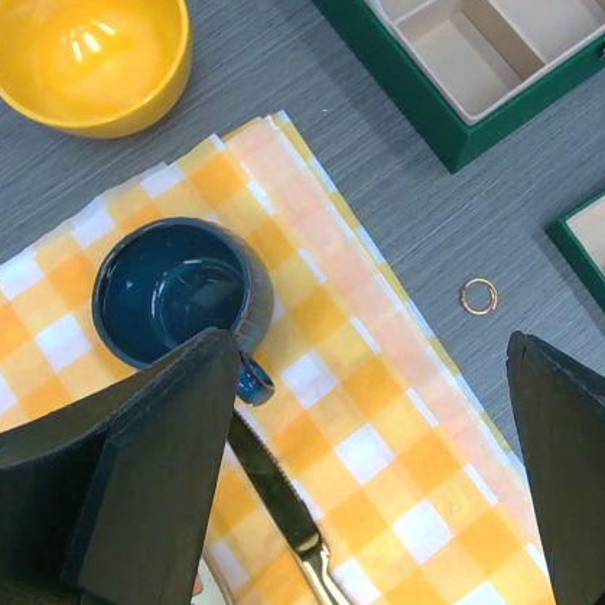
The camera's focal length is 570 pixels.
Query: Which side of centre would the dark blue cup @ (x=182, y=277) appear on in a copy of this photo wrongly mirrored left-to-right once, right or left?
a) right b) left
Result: a
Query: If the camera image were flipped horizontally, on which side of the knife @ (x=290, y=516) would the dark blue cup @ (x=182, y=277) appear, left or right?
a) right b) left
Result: a
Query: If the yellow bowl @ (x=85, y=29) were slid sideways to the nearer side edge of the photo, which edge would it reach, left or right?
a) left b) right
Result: a
